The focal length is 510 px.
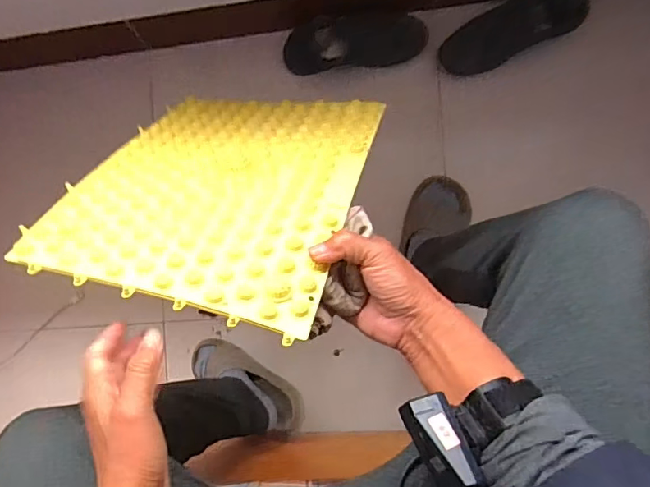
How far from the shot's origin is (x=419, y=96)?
1.095 m

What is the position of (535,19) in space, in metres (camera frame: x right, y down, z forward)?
(0.378, -0.407, 1.022)

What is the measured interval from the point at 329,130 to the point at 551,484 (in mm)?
418

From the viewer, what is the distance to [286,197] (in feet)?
1.643

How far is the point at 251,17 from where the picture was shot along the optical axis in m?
1.081

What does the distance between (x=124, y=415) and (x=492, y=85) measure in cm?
94.0

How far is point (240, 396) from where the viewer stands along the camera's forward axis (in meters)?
0.815

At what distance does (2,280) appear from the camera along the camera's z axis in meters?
1.098

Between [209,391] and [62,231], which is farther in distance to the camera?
[209,391]

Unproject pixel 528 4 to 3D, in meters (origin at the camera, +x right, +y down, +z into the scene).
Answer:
(0.362, -0.431, 1.015)

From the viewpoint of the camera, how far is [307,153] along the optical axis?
560 mm

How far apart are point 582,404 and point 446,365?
0.131 meters

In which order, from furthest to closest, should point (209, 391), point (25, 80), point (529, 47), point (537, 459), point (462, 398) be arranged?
point (25, 80) → point (529, 47) → point (209, 391) → point (462, 398) → point (537, 459)

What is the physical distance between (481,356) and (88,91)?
1217 mm

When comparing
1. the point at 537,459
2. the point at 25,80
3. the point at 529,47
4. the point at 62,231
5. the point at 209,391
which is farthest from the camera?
the point at 25,80

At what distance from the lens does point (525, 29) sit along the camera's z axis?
1.031 meters

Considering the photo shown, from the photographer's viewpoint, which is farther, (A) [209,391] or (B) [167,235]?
(A) [209,391]

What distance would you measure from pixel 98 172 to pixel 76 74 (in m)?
0.869

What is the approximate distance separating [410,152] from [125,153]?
26.31 inches

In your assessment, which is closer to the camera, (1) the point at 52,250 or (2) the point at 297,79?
(1) the point at 52,250

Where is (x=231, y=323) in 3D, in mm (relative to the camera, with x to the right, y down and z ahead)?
(-75, 64, 392)

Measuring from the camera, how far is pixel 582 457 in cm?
34.6

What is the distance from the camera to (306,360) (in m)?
1.037
